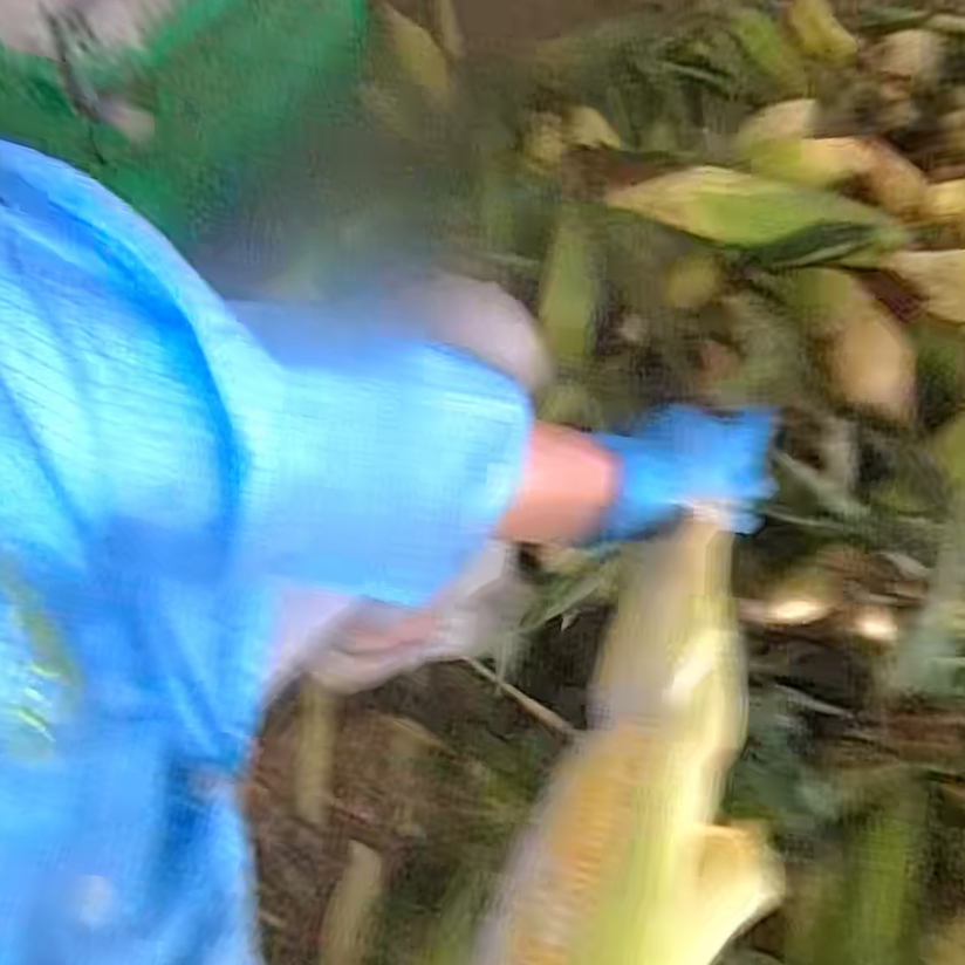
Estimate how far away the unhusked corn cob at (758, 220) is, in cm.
74.2
